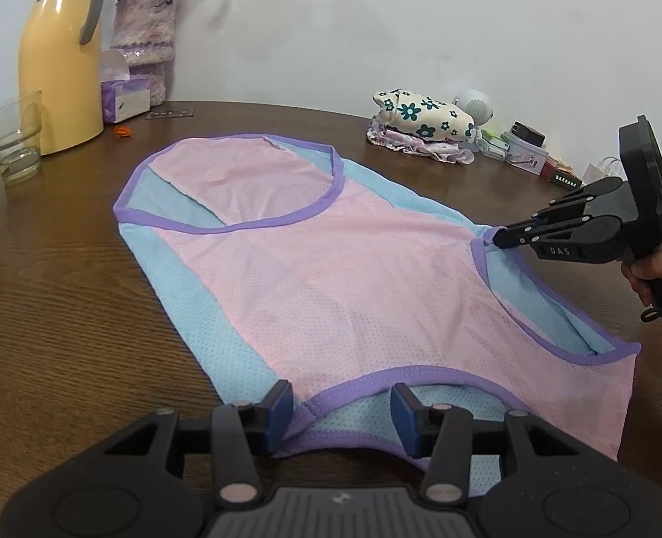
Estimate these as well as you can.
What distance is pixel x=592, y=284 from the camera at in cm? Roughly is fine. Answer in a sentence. It's roughly 33 cm from the lens.
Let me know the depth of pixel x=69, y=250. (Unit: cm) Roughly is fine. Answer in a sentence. I'd say 22 cm.
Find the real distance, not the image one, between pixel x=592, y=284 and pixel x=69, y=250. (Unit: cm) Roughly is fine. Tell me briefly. Somewhere around 53 cm.
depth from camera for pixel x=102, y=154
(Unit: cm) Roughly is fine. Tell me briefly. Looks like 37 cm.
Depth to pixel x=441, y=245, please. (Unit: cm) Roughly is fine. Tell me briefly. 29 cm, roughly.
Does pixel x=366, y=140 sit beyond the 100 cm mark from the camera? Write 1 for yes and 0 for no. 0
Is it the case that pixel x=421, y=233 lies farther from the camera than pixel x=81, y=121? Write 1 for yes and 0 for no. 0
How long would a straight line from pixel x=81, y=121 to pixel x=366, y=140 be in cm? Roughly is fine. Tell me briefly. About 44 cm apart.
